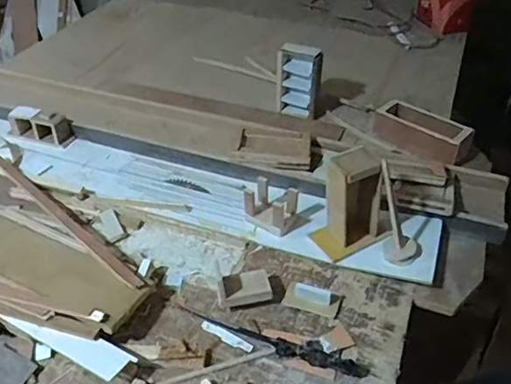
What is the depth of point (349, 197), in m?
0.783
